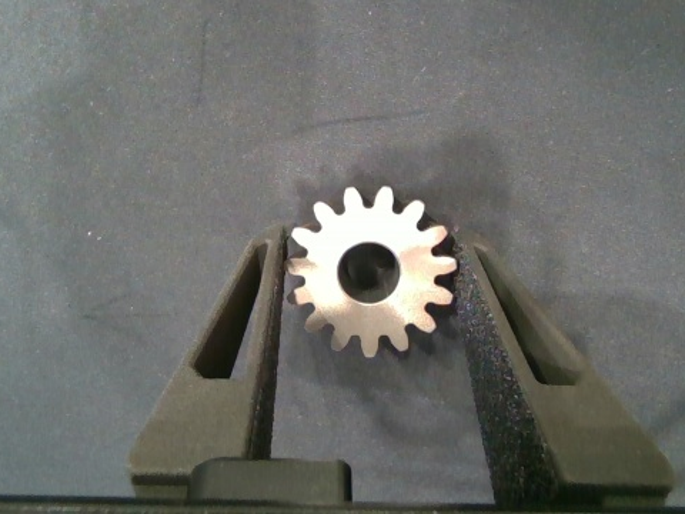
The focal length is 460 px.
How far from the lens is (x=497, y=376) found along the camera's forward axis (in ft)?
0.291

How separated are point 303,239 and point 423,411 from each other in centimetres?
6.7

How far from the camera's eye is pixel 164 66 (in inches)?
5.05

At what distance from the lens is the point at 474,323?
105 millimetres

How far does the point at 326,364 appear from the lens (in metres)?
0.141

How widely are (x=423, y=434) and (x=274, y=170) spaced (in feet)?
0.303

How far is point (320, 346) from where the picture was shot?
0.140 meters

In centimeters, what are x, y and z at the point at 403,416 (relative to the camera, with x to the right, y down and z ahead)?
(1.9, 4.9, 14.4)

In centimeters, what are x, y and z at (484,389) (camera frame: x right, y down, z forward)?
(2.9, 2.8, 9.7)

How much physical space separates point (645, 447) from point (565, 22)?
10.8 cm

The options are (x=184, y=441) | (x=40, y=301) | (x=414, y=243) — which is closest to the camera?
(x=184, y=441)

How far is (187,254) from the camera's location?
0.137 metres

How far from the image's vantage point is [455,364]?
14.0 cm

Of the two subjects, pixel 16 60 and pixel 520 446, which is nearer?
pixel 520 446

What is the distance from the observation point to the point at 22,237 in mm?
137

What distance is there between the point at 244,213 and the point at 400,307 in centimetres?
5.2

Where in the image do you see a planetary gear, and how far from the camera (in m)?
(373, 269), 0.129 m

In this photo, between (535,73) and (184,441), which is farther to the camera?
(535,73)
